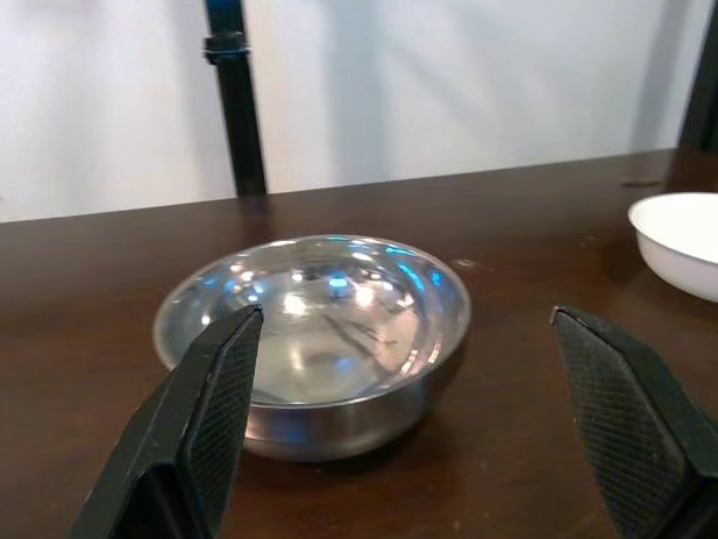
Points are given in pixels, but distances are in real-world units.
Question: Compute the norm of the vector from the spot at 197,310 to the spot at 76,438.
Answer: Around 91mm.

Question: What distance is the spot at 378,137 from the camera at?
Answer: Roughly 770mm from the viewpoint.

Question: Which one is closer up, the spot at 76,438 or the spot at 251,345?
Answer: The spot at 251,345 is nearer.

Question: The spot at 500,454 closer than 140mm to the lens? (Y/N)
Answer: N

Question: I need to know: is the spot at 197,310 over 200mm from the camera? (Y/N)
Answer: Y

